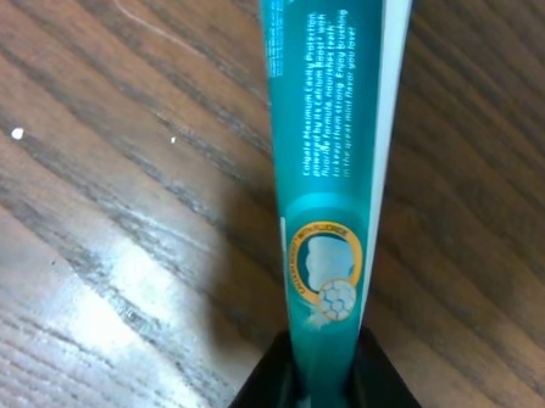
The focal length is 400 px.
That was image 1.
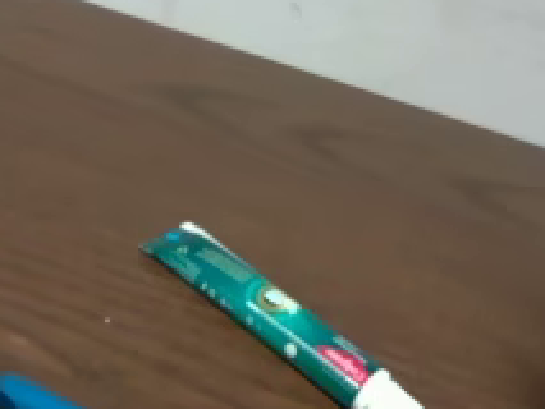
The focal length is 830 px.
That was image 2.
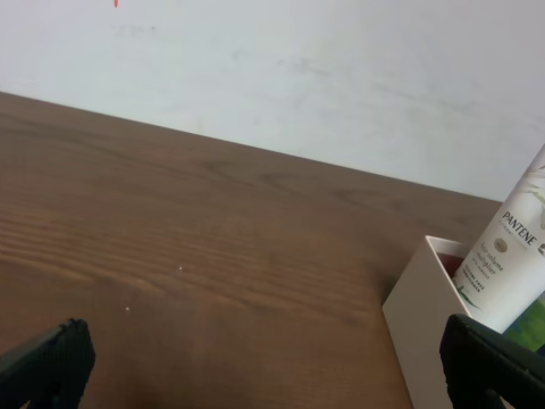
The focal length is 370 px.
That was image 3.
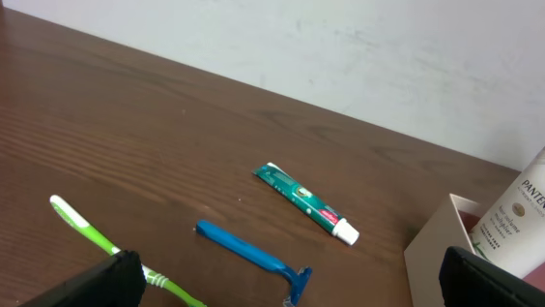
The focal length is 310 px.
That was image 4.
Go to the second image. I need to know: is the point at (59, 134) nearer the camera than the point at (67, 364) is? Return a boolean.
false
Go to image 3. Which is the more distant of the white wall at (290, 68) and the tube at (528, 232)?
white wall
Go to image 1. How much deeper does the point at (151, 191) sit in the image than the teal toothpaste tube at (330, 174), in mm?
27
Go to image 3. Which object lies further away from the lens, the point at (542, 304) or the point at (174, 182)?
point at (174, 182)
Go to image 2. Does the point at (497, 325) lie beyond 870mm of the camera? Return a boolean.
false
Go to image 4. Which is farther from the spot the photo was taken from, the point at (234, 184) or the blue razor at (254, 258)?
point at (234, 184)
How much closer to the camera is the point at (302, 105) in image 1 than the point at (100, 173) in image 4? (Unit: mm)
265
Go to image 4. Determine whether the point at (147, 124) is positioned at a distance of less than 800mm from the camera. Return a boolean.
true
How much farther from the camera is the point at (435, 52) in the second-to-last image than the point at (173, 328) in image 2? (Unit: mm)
190
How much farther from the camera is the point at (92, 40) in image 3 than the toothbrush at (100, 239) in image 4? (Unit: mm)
256
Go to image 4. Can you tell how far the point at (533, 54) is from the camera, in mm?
513
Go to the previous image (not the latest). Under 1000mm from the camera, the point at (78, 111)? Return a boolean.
true
